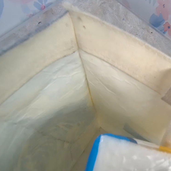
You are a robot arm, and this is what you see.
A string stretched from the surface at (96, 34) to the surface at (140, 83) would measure 0.053 m.
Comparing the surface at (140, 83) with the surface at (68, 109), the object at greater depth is the surface at (68, 109).
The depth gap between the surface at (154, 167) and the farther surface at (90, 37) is 0.045 m.
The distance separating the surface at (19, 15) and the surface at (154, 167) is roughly 0.530 m.
